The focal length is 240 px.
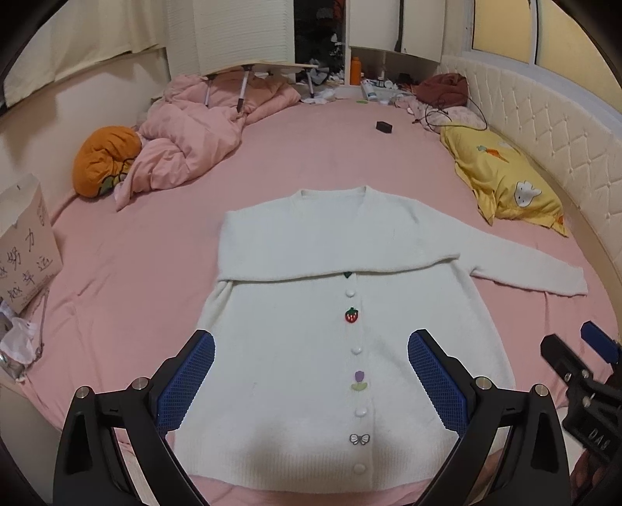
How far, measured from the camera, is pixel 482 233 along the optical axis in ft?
1.494

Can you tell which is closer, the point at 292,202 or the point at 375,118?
the point at 292,202

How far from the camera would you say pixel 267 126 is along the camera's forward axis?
2.987ft

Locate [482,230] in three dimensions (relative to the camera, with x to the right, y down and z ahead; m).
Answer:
(0.426, -0.083, 0.478)

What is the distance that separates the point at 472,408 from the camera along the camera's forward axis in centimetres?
5.4

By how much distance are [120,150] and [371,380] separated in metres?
1.002

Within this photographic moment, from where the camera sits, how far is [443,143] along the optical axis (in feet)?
2.630

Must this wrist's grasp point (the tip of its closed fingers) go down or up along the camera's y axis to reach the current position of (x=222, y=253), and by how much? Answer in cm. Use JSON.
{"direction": "up", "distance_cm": 5.5}

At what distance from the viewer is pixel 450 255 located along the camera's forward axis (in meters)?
0.402

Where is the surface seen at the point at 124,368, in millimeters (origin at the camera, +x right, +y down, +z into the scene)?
(-306, 171, 277)

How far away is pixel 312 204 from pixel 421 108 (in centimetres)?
106.4

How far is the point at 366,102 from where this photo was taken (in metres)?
1.223

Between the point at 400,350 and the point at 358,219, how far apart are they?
280mm

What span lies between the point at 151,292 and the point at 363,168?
62.0cm

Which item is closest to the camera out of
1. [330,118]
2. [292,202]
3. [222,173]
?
[292,202]

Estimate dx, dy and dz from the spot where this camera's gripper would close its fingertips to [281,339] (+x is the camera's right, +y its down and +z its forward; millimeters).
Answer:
(-41, 71, 194)

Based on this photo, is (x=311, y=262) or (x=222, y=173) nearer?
(x=311, y=262)

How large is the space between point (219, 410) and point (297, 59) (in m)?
1.753

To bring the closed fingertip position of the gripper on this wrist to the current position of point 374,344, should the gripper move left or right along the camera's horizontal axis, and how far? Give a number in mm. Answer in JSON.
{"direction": "right", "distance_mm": 90}

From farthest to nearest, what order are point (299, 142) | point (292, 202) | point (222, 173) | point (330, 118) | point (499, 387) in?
1. point (330, 118)
2. point (299, 142)
3. point (222, 173)
4. point (292, 202)
5. point (499, 387)

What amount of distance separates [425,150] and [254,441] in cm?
97.0

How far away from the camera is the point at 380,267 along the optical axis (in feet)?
1.310

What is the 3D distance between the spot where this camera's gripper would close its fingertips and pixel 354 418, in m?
0.201

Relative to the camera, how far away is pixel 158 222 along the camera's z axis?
509mm

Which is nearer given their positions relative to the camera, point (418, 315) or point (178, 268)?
point (418, 315)

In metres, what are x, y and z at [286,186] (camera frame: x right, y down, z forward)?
(-0.061, -0.196, 0.582)

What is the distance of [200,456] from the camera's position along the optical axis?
20.7cm
